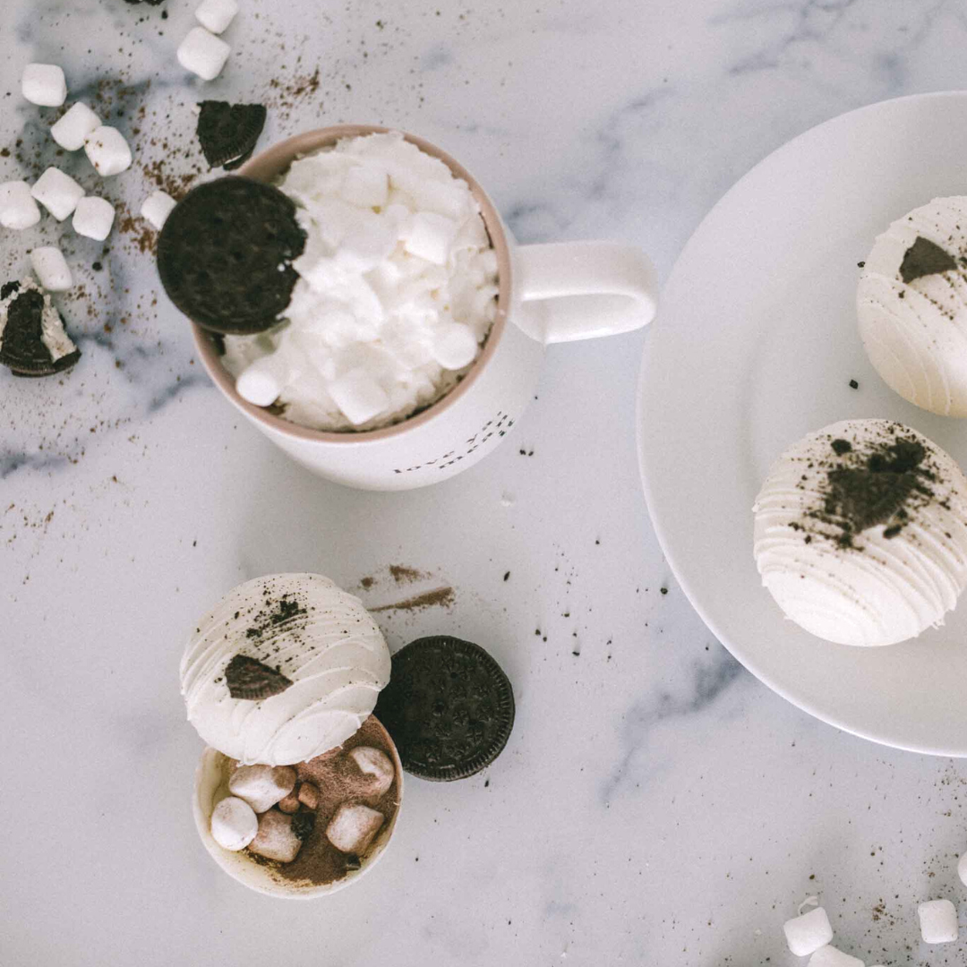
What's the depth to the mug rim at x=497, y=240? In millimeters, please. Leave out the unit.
428
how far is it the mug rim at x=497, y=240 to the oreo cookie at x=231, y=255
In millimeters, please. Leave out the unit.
76
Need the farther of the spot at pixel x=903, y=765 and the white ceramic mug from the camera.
spot at pixel x=903, y=765
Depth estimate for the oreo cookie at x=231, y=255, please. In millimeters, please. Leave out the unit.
413
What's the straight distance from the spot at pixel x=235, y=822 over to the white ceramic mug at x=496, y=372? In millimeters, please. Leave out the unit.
184
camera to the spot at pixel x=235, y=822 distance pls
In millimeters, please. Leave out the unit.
506
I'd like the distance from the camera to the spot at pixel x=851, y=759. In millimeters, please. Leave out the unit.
544
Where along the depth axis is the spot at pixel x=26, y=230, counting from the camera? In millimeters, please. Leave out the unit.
563
